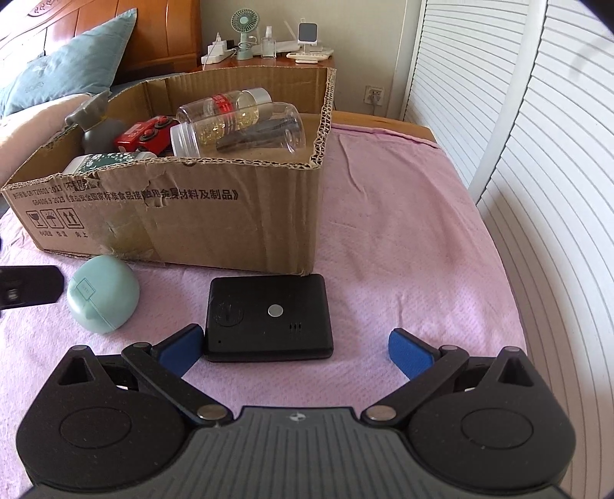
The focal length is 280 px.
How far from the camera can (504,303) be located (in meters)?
0.161

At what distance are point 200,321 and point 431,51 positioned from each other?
107.5 cm

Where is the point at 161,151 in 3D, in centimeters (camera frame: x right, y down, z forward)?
(-12.4, -10.3, 22.6)

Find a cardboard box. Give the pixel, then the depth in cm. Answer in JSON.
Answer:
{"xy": [230, 227], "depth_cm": 14.0}

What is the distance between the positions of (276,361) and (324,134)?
121 millimetres

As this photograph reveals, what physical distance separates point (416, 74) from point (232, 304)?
3.797ft

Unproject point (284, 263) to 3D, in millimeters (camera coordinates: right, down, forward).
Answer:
(-7, 0, 158)

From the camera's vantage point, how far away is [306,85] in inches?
11.29

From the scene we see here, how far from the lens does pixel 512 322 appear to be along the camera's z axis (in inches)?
5.97

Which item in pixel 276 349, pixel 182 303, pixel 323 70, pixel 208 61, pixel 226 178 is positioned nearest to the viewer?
pixel 226 178

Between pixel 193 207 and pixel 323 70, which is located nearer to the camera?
pixel 193 207

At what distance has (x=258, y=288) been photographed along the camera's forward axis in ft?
0.527

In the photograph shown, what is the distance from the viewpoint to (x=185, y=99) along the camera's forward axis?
1.004ft

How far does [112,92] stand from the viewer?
739 mm

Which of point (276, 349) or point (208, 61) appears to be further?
point (208, 61)

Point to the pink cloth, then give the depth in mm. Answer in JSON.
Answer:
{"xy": [403, 250], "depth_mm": 191}

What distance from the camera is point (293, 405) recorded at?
128 mm

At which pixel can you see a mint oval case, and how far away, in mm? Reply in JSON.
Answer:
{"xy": [103, 298], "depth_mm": 137}

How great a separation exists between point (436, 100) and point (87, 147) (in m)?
0.928

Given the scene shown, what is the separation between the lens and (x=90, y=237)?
15.9 centimetres
